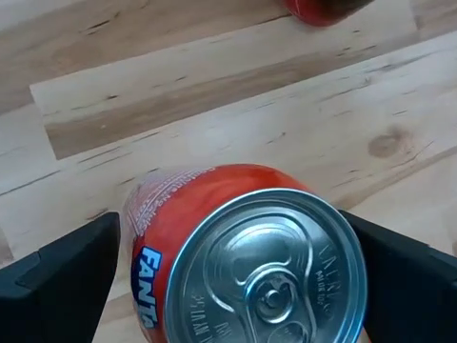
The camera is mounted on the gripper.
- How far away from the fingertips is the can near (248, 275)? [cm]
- Approximately 3.1cm.
